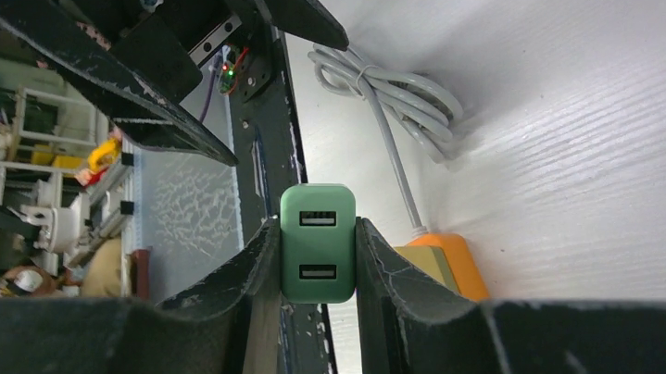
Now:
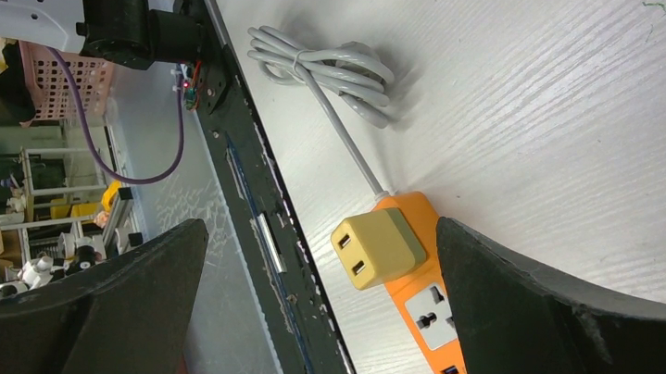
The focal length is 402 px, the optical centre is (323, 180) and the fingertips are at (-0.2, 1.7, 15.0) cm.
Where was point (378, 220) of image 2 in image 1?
[422, 257]
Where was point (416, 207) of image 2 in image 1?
[457, 252]
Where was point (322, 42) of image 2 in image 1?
[388, 61]
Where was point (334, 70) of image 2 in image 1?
[402, 93]
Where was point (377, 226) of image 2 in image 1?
[421, 262]
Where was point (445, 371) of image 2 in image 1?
out of view
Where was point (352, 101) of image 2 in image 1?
[414, 128]
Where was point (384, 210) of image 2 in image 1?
[429, 247]
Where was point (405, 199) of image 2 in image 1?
[446, 240]
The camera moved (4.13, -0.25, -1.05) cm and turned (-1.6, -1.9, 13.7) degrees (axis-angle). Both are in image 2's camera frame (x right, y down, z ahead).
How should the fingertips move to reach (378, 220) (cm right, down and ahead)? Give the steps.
In image 1: (422, 257)
Lens distortion: small
Corrected for the turn = (422, 257) rotated by (1.6, 1.9, -13.7) degrees = (450, 219)
Disparity in x = 450 - 378 = 72 px
Pixels from centre = 450 - 323 = 127 px
Depth = (focal length * move right - pixels from centre * move ahead) / disparity = (402 * 4.13 - 127 * (-1.05)) / 72 = (1660.26 - (-133.35)) / 72 = 1793.61 / 72 = 24.9 cm
Right of the camera = (x - centre x) * depth / focal length = (378 - 323) * 24.9 / 402 = 3.4 cm
Down from the camera = (y - centre y) * depth / focal length = (220 - 180) * 24.9 / 402 = 2.5 cm
Offset = (right, down, depth) - fingertips = (3.4, 2.5, 24.9) - (-0.2, 1.7, 15.0) = (3.6, 0.8, 9.9) cm
Between the fingers? no
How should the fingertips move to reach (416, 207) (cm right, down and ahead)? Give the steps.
In image 1: (457, 252)
Lens distortion: small
Corrected for the turn = (457, 252) rotated by (1.6, 1.9, -13.7) degrees = (483, 206)
Disparity in x = 483 - 416 = 67 px
Pixels from centre = 483 - 323 = 160 px
Depth = (focal length * move right - pixels from centre * move ahead) / disparity = (402 * 4.13 - 160 * (-1.05)) / 67 = (1660.26 - (-168)) / 67 = 1828.26 / 67 = 27.3 cm
Right of the camera = (x - centre x) * depth / focal length = (416 - 323) * 27.3 / 402 = 6.3 cm
Down from the camera = (y - centre y) * depth / focal length = (207 - 180) * 27.3 / 402 = 1.8 cm
Offset = (right, down, depth) - fingertips = (6.3, 1.8, 27.3) - (-0.2, 1.7, 15.0) = (6.5, 0.1, 12.3) cm
Between the fingers? no
